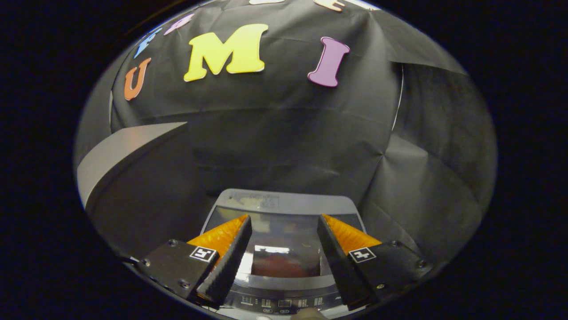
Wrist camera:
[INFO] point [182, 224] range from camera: 8.5 inches
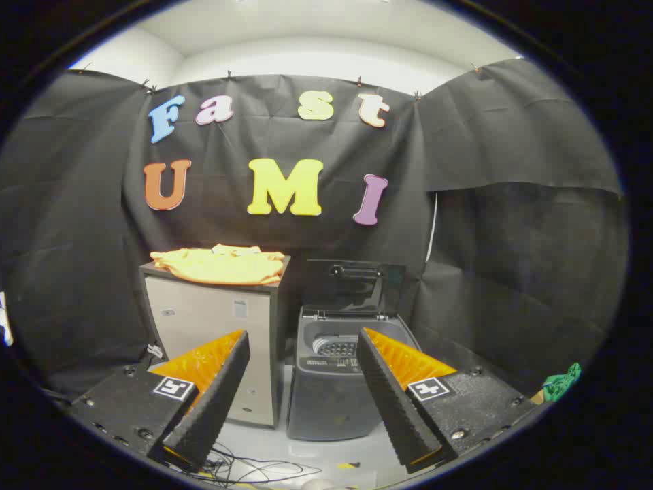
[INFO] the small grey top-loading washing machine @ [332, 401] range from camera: 19.3 inches
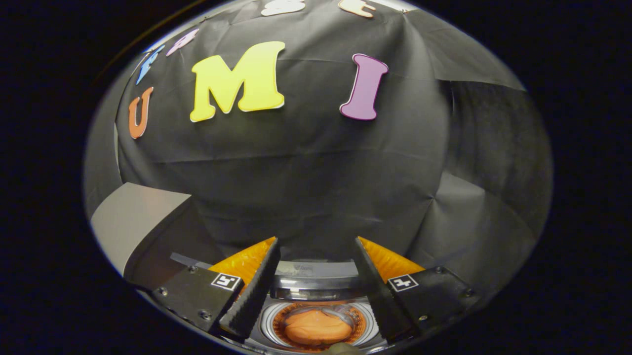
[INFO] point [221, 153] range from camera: 19.5 inches
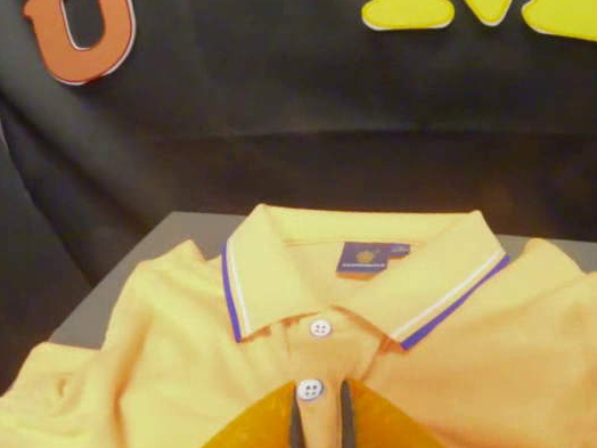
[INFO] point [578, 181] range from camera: 19.4 inches
